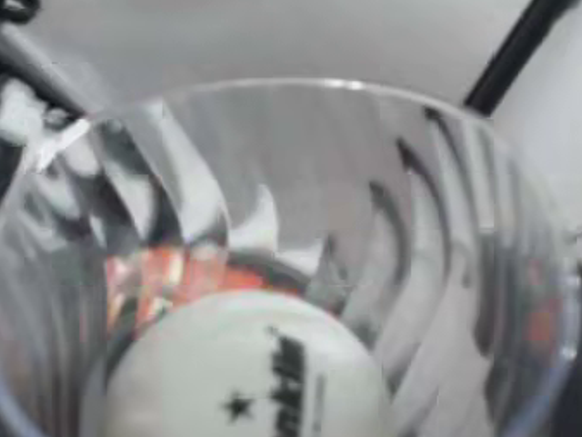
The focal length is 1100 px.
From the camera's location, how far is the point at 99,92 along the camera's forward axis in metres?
1.052

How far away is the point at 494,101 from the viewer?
0.906 metres

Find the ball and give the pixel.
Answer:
(242, 422)

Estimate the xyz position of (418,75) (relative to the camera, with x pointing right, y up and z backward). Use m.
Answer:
(0.112, 0.125, -0.973)

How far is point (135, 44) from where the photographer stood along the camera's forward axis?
1026 mm

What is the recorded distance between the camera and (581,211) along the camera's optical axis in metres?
0.873

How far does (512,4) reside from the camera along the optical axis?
2.975 feet

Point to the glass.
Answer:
(273, 292)

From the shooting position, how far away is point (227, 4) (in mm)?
987

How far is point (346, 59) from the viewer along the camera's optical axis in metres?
0.987

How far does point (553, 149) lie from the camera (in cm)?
87.6
